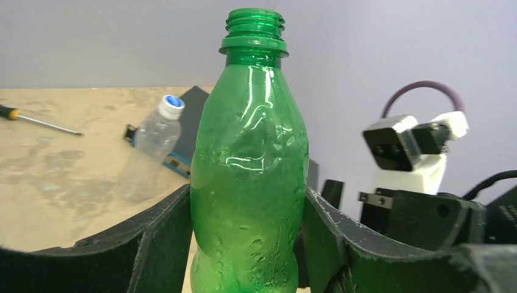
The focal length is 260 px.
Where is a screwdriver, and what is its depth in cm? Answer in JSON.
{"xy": [10, 113], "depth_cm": 44.5}
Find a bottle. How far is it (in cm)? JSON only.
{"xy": [250, 161], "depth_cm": 10.9}
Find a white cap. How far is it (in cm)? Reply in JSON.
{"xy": [171, 106], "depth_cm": 36.5}
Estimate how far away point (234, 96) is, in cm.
11.1
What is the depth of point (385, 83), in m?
0.673
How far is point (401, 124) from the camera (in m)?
0.207
